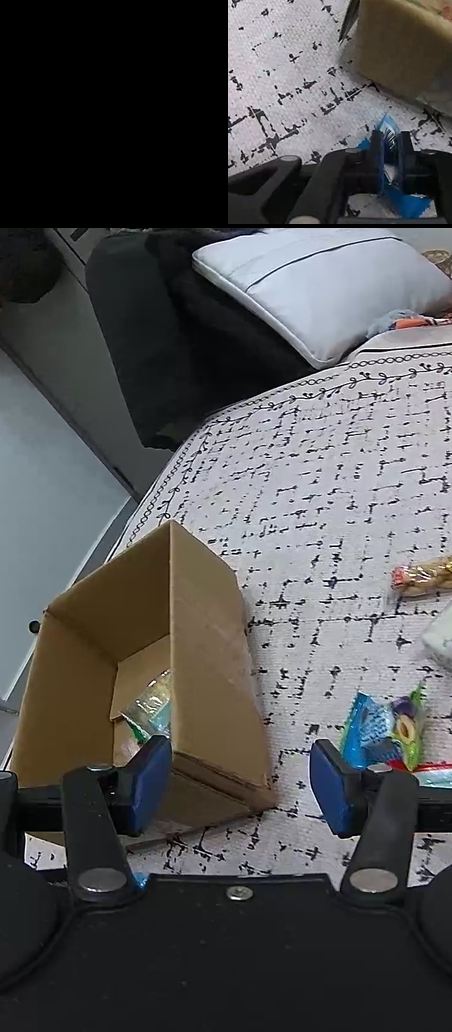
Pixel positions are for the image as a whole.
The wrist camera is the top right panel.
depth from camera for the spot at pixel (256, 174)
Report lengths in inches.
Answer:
Roughly 3.6 in from the viewpoint.
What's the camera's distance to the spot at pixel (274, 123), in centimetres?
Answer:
Approximately 18.2 cm.
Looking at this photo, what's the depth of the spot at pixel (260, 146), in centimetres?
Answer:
Looks like 17.7 cm.
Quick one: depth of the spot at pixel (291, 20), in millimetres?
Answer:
200 mm from the camera.
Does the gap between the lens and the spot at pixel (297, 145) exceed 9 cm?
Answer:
Yes
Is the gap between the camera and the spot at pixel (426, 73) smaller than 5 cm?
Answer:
No
